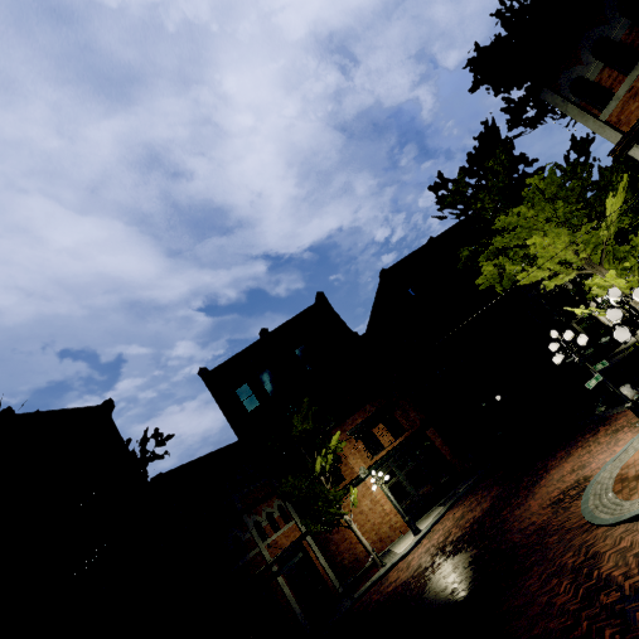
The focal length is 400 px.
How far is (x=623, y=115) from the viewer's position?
10.4 m

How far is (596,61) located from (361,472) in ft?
72.5

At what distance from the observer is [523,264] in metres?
13.0

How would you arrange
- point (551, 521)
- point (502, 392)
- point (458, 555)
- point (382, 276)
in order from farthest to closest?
point (382, 276), point (502, 392), point (458, 555), point (551, 521)

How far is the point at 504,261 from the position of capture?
45.8 ft

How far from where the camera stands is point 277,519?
23178mm

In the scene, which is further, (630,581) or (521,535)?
(521,535)

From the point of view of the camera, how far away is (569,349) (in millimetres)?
13329

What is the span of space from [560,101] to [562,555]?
11.6 m

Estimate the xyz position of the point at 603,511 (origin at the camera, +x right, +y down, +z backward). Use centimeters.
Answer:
(682, 461, -1046)

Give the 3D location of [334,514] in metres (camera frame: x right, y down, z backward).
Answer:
(0.68, 9.96, -21.24)

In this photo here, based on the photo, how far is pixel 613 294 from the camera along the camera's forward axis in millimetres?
8135

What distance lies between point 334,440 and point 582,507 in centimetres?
1328

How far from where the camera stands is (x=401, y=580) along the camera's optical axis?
1730 cm

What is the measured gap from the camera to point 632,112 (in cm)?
1026

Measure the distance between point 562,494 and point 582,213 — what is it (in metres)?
8.64

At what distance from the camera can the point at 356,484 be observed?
25124 mm

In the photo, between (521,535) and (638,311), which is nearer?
(638,311)

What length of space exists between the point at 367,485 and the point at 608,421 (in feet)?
44.2

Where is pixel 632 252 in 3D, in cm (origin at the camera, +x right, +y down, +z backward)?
(958, -210, -1301)

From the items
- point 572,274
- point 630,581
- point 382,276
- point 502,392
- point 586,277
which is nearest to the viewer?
point 630,581

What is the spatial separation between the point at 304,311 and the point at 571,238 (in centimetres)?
1945
